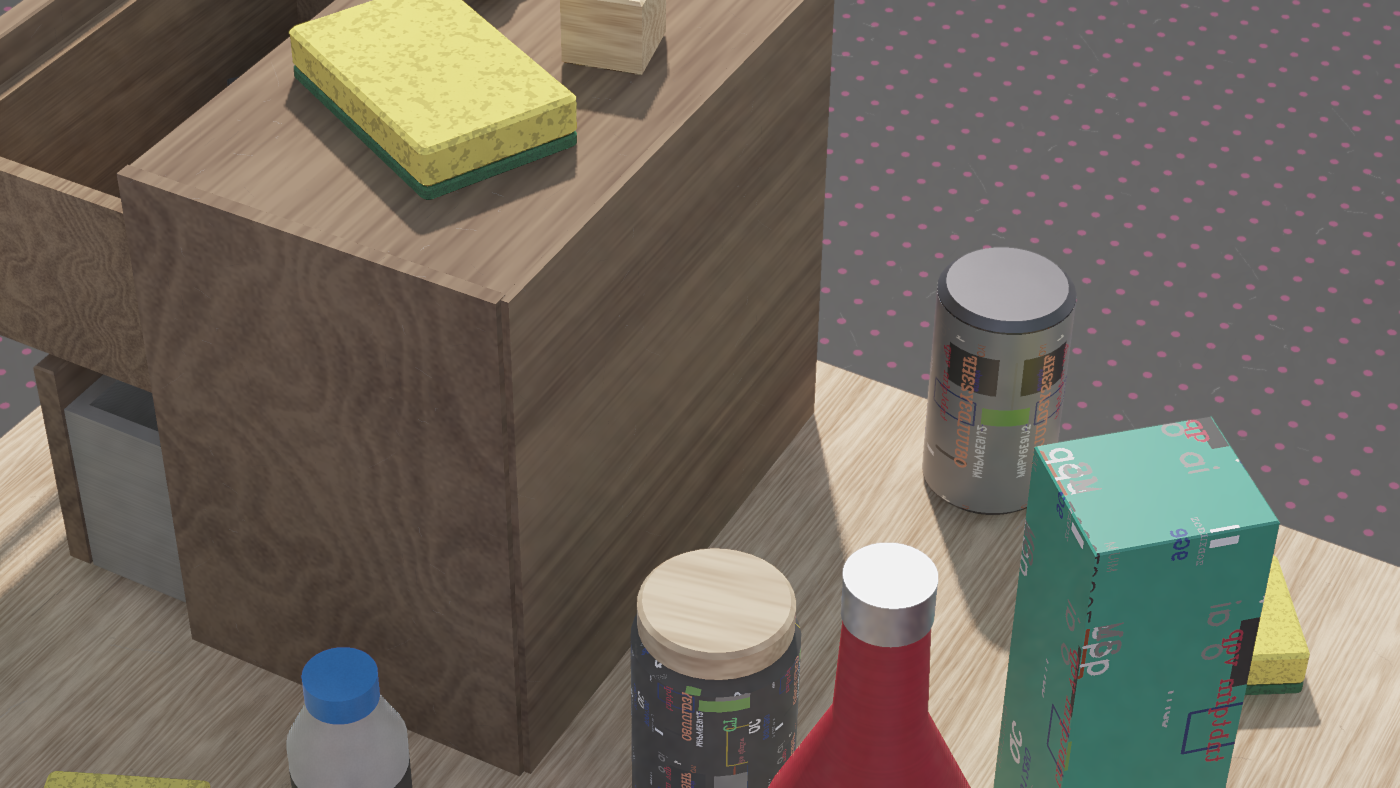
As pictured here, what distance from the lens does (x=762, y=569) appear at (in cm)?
104.4

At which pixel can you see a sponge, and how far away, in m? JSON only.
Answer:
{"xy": [433, 91], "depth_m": 1.054}

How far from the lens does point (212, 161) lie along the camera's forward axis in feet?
3.468

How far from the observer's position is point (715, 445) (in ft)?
4.049

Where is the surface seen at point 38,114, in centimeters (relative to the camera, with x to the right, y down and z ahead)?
(-29.9, -12.6, 117.4)

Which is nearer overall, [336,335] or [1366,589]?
[336,335]

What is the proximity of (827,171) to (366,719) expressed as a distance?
6.186ft

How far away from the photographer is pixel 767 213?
3.938ft

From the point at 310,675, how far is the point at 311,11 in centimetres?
43.6

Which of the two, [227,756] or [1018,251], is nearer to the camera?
[227,756]

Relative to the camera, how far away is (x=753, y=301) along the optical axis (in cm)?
122.0

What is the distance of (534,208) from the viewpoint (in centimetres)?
103.4

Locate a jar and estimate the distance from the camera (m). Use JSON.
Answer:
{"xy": [714, 673], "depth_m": 1.012}

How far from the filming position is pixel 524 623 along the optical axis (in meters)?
1.096

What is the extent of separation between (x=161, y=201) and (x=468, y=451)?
15.9 cm

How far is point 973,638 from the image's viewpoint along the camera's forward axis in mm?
1223

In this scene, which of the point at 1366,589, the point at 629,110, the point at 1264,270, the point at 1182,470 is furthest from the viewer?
the point at 1264,270

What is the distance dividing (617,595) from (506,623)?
0.097 meters

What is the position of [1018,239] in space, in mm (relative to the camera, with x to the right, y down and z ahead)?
(339, -164, 2766)
